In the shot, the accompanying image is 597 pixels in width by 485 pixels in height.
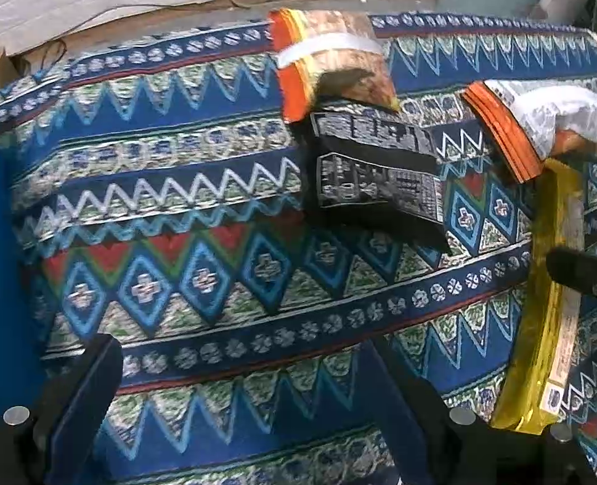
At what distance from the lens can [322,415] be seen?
0.195 m

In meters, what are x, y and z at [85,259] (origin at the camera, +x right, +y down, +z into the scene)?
(-0.118, 0.010, 0.186)

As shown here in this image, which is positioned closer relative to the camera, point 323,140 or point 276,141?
point 323,140

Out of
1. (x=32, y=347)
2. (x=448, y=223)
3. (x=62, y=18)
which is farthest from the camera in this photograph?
(x=62, y=18)

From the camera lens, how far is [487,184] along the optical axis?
0.855ft

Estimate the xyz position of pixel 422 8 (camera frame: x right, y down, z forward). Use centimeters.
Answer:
(35.0, -60.2, 81.6)

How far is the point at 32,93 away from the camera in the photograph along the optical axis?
8.85 inches

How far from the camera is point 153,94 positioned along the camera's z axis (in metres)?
0.231

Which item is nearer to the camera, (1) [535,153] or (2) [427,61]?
(1) [535,153]

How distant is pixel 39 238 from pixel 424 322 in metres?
0.246

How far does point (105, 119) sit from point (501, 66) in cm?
33.3

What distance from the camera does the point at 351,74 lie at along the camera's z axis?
8.37 inches

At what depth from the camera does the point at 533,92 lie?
0.728 ft

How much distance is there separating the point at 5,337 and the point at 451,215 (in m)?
0.283

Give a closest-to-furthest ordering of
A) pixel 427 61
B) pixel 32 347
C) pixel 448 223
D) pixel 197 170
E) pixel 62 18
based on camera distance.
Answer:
1. pixel 32 347
2. pixel 197 170
3. pixel 448 223
4. pixel 427 61
5. pixel 62 18

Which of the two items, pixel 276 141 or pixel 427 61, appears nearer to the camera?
pixel 276 141

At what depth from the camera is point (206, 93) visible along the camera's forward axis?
23.9cm

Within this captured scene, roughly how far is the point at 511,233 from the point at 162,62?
0.282 meters

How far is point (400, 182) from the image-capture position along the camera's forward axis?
21.5cm

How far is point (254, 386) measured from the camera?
7.63 inches

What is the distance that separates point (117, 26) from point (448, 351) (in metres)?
0.898

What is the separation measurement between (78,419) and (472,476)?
0.089 m

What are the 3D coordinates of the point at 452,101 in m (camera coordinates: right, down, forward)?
(0.126, -0.109, 0.269)
